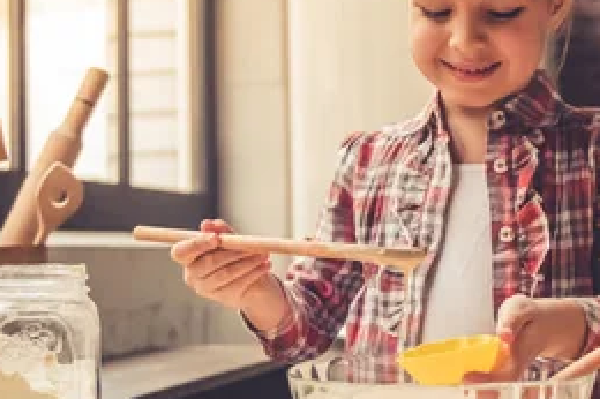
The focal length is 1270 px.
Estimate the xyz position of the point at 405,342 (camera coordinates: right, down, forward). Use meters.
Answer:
(0.12, 0.17, 1.47)

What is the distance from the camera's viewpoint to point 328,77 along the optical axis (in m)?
3.14

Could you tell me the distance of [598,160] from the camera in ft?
4.87

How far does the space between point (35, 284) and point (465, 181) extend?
2.15 ft

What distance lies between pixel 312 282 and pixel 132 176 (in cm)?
171

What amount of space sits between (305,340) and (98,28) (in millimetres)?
1652

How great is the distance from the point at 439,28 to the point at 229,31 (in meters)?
2.19

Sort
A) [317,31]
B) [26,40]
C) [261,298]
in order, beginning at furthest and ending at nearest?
[317,31]
[26,40]
[261,298]

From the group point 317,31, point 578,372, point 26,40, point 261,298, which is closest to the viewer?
point 578,372

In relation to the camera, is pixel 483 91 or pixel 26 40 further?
pixel 26 40

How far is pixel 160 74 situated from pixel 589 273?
2.08 meters

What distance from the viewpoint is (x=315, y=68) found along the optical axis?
3160mm

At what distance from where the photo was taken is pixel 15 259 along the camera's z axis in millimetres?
1613

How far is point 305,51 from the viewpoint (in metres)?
3.18

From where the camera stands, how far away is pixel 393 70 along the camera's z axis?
306 cm

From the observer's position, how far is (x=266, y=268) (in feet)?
4.27

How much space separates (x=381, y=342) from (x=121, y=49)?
5.54ft

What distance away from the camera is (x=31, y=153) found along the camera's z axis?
8.30 ft

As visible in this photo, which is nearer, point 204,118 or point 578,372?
point 578,372

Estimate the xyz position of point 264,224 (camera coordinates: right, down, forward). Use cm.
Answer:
(-10, 7, 351)

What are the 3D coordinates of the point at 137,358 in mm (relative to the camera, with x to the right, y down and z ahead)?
(-290, 286, 2328)

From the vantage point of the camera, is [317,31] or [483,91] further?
[317,31]

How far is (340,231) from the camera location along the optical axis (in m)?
1.64
